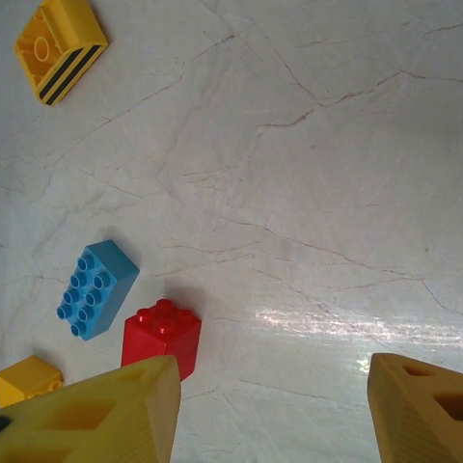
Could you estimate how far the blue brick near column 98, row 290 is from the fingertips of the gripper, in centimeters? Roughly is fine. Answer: 18 cm
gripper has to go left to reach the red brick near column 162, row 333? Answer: yes
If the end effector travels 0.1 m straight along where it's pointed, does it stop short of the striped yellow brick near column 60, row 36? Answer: yes
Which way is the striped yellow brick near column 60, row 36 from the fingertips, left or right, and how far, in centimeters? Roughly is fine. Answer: left: 12 cm
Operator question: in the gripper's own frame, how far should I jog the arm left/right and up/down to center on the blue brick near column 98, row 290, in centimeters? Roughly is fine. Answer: left: 11 cm, down: 7 cm
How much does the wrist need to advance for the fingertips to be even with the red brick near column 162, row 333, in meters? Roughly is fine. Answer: 0.09 m
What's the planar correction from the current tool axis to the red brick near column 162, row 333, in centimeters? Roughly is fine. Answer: left: 6 cm, down: 7 cm
